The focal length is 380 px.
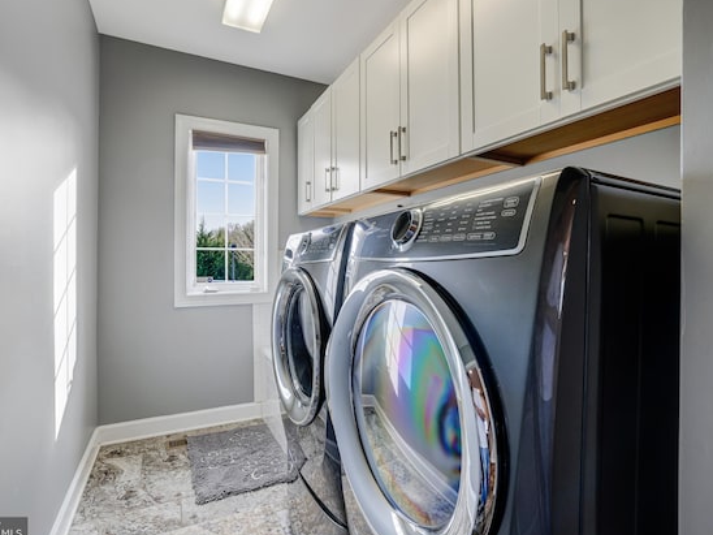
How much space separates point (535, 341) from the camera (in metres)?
0.51

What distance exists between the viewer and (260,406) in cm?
286

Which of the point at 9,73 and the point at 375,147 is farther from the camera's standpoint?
the point at 375,147

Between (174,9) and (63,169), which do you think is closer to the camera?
(63,169)

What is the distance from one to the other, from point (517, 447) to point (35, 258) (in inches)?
60.2

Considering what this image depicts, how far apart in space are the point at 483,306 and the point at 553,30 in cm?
96

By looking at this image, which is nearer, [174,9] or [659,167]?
[659,167]

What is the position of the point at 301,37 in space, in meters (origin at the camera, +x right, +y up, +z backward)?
(-0.35, 1.46, -2.41)

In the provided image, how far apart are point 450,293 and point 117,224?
2569 millimetres

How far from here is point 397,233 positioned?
0.82m

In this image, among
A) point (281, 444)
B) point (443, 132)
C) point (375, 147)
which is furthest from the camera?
point (281, 444)

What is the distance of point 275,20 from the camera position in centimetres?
224

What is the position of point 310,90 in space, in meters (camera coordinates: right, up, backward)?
(-0.37, 1.42, -3.07)

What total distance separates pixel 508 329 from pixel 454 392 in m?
0.17

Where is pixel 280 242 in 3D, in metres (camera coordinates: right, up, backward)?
(-0.60, 0.19, -3.00)

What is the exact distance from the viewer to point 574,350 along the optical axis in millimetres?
505

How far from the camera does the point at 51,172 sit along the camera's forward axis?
4.75ft

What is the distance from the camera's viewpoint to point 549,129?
1.16 metres

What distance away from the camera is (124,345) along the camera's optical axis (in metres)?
2.53

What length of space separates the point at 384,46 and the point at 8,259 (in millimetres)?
1755

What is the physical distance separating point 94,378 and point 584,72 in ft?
9.45

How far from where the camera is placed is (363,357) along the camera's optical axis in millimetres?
932

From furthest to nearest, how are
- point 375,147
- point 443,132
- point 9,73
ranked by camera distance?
point 375,147 > point 443,132 > point 9,73
